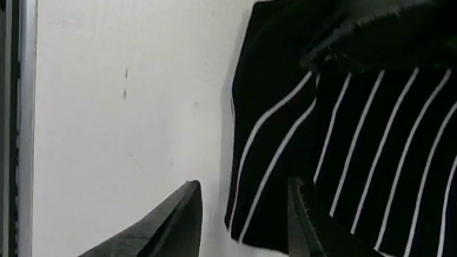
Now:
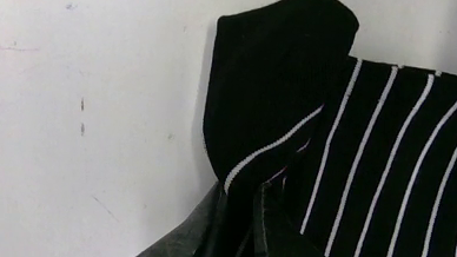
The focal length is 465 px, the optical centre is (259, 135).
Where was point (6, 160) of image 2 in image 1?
[60, 118]
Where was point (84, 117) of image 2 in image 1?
[126, 84]
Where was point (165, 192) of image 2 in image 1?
[189, 152]
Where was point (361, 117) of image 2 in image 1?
[354, 91]
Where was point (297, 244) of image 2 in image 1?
on the gripper
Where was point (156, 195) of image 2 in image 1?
[181, 154]
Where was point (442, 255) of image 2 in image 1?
[424, 213]
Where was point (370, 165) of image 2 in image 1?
[362, 132]
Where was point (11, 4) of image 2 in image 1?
out of view
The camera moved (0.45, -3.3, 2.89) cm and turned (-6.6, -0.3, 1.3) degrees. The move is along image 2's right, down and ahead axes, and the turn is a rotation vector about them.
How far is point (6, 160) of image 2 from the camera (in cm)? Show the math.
Match in image 1: (60, 118)
Lens distortion: small
Without the rotation = (60, 118) rotated by (6.6, 0.3, -1.3) degrees = (60, 69)
Shift in y = 69 - 160 = -91 px
Pixels from centre = 69 - 135 = -66 px
Depth = (focal length * move down - pixels from centre * move ahead) / shift = (465 * (-3.3) - (-66) * 2.89) / (-91) = (-1534.5 - (-190.74)) / (-91) = -1343.76 / (-91) = 14.8 cm
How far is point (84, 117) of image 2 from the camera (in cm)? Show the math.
Match in image 1: (126, 84)
Lens distortion: small
Without the rotation = (126, 84) rotated by (6.6, 0.3, -1.3) degrees = (124, 32)
Shift in y = 32 - 117 = -85 px
Pixels from centre = 32 - 135 = -103 px
Depth = (focal length * move down - pixels from centre * move ahead) / shift = (465 * (-3.3) - (-103) * 2.89) / (-85) = (-1534.5 - (-297.67)) / (-85) = -1236.83 / (-85) = 14.6 cm
